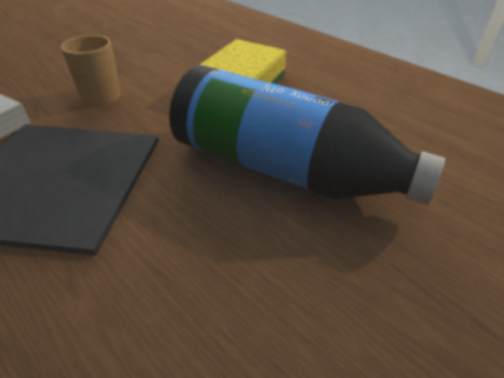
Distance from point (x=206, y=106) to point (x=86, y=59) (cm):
13 cm
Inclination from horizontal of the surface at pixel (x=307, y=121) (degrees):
30°
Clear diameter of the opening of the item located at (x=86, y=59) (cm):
3 cm
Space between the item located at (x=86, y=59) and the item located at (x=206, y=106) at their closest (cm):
10 cm
